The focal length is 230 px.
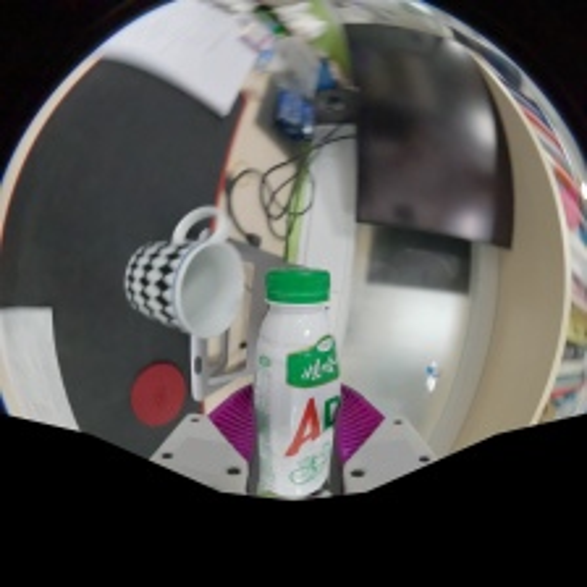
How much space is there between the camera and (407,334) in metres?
0.427

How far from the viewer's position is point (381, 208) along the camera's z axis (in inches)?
14.47

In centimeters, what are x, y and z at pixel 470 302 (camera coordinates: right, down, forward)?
(36.2, 2.2, 36.8)

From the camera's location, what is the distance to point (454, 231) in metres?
0.319

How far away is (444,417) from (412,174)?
508 mm

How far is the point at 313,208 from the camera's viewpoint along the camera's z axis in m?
0.479

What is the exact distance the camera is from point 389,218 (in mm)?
367

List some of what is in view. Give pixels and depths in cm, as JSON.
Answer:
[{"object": "pale tabletop", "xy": [433, 355], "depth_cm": 40.0}]

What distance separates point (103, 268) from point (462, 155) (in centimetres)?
53.3

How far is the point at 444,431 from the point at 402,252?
1.394 feet

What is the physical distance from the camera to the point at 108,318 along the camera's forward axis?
16.2cm

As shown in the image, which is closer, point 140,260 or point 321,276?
point 321,276

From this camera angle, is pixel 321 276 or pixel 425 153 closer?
pixel 321 276

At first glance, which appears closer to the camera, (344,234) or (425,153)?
(425,153)

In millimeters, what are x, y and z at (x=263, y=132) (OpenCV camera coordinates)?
(-59, -296, 345)

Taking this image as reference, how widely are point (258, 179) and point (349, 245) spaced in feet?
0.713

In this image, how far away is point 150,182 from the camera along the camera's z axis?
0.596ft

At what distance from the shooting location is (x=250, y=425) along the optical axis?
0.089 m
